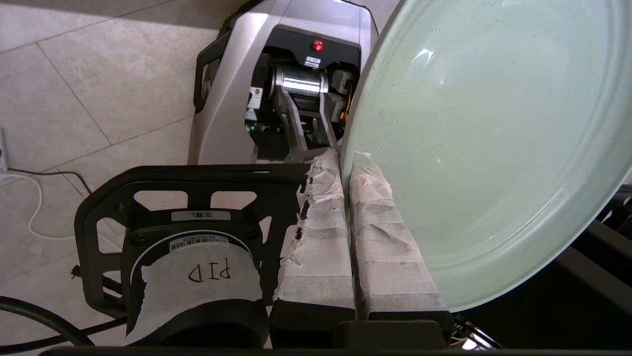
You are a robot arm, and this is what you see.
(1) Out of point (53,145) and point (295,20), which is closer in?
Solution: Point (295,20).
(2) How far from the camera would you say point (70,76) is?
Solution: ~0.894 m.
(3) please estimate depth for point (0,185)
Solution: ~0.976 m.
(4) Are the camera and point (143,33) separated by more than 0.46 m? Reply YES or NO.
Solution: YES.
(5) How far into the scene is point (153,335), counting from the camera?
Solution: ~0.160 m.
